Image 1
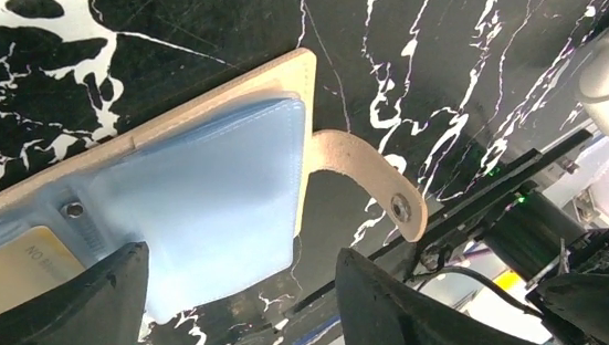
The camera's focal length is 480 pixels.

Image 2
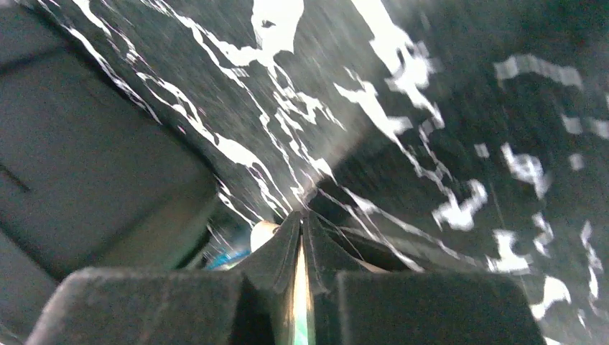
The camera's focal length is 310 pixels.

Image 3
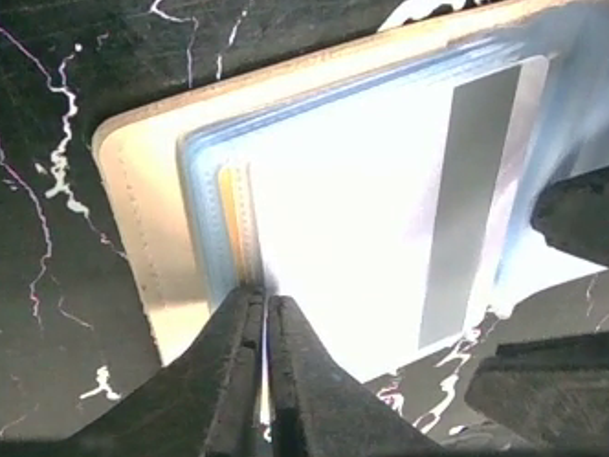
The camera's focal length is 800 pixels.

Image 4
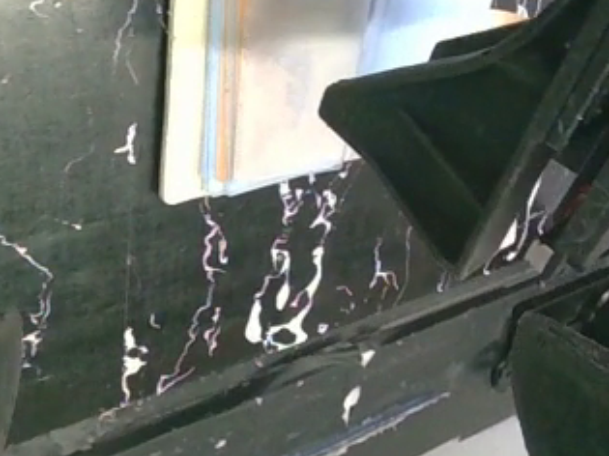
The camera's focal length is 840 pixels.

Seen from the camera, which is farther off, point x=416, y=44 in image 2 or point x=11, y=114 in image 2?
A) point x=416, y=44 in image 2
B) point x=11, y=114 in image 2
B
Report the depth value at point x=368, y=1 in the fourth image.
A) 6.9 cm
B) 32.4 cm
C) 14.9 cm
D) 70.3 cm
B
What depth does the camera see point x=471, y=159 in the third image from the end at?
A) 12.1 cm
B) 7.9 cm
B
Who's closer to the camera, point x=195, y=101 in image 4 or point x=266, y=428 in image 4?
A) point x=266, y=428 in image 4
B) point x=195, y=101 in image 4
B
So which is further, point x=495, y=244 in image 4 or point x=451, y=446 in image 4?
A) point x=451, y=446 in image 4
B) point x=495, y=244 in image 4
A
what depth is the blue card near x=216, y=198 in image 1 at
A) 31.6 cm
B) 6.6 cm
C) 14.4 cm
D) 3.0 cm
C
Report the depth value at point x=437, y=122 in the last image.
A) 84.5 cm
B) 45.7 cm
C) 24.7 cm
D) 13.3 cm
C
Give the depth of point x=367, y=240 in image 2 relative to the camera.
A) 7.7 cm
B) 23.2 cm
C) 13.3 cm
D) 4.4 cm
C
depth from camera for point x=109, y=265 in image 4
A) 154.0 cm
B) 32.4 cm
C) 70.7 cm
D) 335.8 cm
B
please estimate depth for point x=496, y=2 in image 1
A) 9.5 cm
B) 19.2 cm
B
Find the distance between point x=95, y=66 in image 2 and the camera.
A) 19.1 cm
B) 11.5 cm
A
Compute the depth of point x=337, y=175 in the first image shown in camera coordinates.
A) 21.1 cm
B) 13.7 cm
A
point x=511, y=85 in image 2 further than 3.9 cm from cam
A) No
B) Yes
B
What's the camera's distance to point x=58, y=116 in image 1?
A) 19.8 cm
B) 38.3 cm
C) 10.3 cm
C
